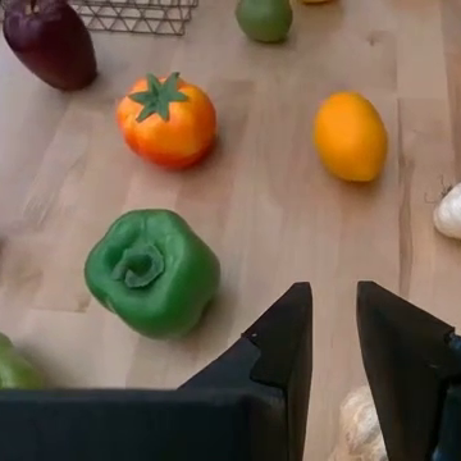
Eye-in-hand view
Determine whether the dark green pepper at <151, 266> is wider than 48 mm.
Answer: Yes
